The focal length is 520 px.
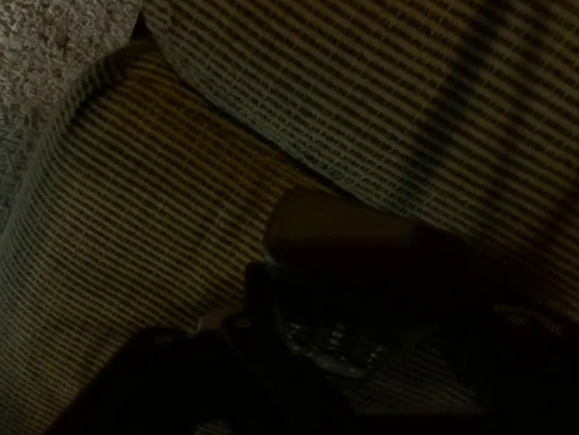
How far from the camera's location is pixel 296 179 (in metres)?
0.265

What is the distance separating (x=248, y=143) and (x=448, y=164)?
94mm

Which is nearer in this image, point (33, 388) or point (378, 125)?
point (378, 125)

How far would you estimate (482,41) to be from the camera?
21.9 cm

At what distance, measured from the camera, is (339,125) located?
0.771ft

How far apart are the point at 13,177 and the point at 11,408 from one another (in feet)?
1.644

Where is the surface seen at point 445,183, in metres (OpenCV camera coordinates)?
(0.070, -0.015, 0.243)

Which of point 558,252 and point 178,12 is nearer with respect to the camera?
point 178,12

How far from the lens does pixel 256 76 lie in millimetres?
229

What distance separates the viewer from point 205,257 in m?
0.279

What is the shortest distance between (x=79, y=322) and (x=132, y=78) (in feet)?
0.479

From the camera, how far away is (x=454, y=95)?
0.227 m

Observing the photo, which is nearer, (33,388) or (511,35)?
(511,35)

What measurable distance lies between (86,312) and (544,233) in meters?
0.244

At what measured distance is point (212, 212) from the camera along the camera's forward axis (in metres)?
0.269

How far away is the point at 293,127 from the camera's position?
0.788 feet

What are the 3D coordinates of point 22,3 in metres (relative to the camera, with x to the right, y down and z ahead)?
(-0.336, -0.269, 0.648)
